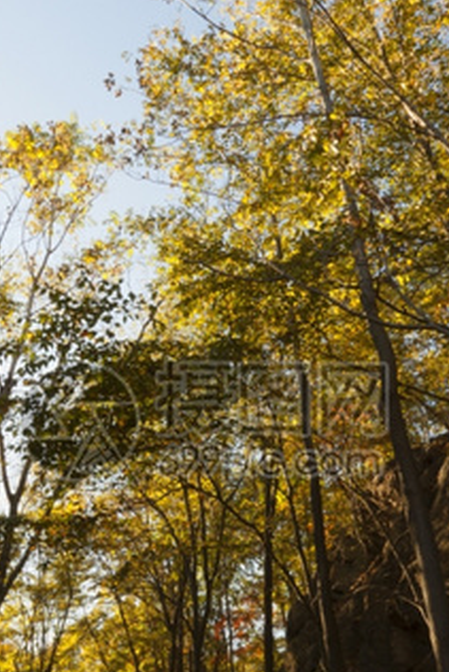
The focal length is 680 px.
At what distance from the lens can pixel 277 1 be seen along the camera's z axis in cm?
1263

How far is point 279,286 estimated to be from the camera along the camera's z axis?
989cm

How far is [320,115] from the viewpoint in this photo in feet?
35.0

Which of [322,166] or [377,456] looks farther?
[377,456]

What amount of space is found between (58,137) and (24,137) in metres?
0.82

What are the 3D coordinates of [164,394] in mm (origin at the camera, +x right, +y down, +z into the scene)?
(-903, 913, 10123)

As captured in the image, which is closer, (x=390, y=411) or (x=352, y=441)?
(x=390, y=411)

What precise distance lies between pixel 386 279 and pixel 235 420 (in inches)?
188

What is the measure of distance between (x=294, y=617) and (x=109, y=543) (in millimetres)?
7230

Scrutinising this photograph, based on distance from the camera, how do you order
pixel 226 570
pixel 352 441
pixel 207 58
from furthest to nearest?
pixel 226 570 → pixel 352 441 → pixel 207 58

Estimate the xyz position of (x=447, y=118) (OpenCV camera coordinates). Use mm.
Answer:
(3229, -3095, 10422)

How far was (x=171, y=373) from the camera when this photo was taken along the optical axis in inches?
407

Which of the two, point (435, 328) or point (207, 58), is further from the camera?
point (207, 58)

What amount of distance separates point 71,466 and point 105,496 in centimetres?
518

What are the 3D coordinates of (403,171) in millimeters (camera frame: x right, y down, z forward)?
(2689, -2426, 10728)

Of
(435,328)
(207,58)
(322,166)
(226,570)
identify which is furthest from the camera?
(226,570)

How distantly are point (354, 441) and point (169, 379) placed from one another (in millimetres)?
6369

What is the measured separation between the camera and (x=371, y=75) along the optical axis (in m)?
11.0

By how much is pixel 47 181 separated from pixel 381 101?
9.19m

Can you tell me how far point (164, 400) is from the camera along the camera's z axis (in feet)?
33.5

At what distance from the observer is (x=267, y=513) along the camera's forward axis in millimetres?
15510

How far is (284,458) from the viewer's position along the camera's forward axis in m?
14.6

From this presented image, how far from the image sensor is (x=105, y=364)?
975 centimetres
